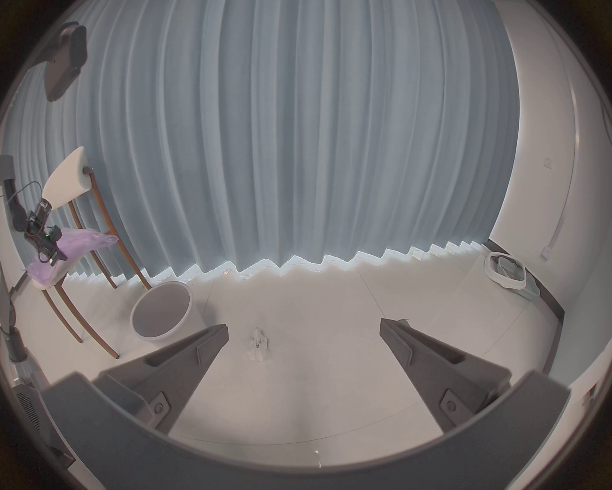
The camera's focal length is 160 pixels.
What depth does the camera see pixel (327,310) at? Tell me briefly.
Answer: Looking through the camera, pixel (327,310) is about 67.8 centimeters away.
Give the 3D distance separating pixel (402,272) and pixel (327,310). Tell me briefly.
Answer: Straight-line distance, pixel (402,272) to pixel (327,310): 49.9 centimeters.
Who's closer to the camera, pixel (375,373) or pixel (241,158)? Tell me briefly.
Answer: Between pixel (241,158) and pixel (375,373), the nearer to the camera turns out to be pixel (375,373).
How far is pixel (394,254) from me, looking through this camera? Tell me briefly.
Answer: Pixel (394,254) lies at roughly 100.1 centimeters from the camera.
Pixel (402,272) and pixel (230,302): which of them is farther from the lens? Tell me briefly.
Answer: As for pixel (402,272) and pixel (230,302), the farther away is pixel (402,272).
